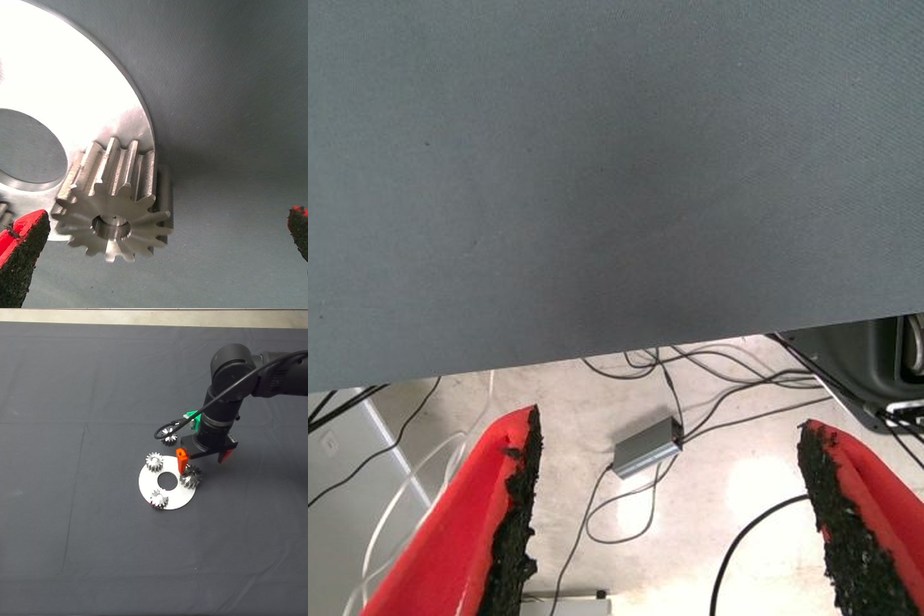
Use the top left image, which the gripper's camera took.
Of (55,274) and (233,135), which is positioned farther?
(55,274)

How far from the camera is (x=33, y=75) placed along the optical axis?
95 mm

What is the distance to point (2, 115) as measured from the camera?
11.1 centimetres

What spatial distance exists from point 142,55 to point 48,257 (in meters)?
0.163

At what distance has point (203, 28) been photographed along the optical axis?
9.0cm

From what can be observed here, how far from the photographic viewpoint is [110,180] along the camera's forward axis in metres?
0.093

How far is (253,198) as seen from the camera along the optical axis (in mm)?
138

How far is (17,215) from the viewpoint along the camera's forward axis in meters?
0.140

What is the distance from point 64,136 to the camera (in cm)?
11.0

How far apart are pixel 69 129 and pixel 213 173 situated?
0.074 meters

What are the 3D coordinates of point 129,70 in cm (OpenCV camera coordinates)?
(-1.0, -3.4, 9.8)

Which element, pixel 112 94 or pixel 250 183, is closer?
pixel 112 94

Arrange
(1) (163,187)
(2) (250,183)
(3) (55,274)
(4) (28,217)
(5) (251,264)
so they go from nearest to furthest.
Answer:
(4) (28,217) → (1) (163,187) → (2) (250,183) → (5) (251,264) → (3) (55,274)

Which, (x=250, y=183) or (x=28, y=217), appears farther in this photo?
(x=250, y=183)

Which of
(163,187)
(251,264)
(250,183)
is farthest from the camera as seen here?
(251,264)

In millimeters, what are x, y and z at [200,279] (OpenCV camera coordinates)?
(36, 97, 190)

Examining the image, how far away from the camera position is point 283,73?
0.097m

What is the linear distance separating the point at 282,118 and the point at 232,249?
0.321 ft

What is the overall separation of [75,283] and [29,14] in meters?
0.197

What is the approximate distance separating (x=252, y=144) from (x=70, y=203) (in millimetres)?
85

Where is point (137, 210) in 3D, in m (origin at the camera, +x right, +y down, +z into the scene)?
(-0.006, 0.021, 0.094)

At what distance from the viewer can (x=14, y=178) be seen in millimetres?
133
